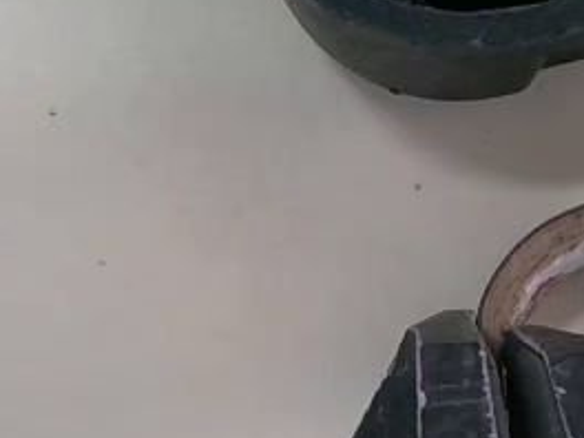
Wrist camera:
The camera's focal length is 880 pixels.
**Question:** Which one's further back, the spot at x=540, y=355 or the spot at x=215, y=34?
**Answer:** the spot at x=215, y=34

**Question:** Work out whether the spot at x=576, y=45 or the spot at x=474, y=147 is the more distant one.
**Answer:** the spot at x=474, y=147

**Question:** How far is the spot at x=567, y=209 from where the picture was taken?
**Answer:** 11.4 centimeters

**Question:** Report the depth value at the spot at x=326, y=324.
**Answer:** 11.9 centimeters

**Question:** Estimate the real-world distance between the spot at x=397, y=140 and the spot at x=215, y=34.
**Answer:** 3.0 centimeters

